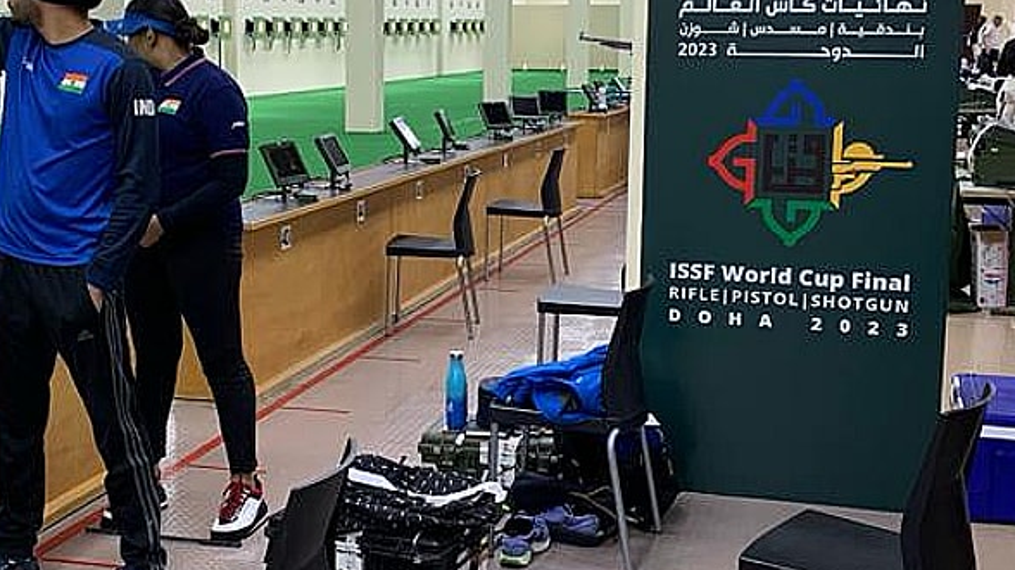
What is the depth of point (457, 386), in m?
4.20
